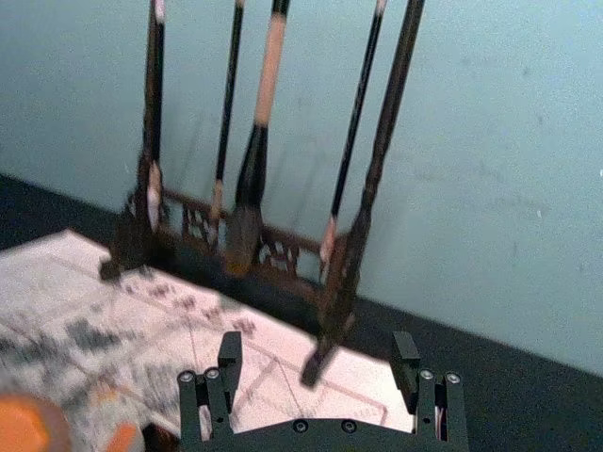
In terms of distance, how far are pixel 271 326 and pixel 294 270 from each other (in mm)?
68

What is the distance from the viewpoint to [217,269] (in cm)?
46.2

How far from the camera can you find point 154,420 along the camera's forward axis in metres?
0.253

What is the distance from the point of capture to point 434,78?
0.376 m

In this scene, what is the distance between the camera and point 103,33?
51.8 cm

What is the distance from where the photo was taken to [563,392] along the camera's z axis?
0.351m

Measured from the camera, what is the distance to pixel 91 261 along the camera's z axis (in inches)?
17.07

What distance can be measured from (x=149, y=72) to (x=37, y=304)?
0.244 m

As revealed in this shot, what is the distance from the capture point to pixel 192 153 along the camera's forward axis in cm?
51.0

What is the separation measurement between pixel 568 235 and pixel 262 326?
12.53 inches

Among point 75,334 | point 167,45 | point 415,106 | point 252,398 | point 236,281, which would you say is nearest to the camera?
point 252,398

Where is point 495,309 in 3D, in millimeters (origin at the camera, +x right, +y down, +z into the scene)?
(217, 92, 409)

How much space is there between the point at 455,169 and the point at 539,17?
0.493 ft

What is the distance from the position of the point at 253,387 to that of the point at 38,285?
251mm

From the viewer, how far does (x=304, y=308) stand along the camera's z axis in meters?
0.411

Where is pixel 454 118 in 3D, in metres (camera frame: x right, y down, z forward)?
(0.159, -0.111, 0.378)

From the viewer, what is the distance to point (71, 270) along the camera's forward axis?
408 mm

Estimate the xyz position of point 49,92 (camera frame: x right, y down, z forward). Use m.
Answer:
(-0.395, -0.212, 0.582)

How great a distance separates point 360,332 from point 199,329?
164 millimetres

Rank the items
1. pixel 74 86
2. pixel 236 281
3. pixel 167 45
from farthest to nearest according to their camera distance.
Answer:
1. pixel 74 86
2. pixel 167 45
3. pixel 236 281

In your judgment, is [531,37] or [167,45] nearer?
[531,37]

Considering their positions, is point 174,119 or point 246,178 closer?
point 246,178

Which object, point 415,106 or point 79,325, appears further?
point 415,106
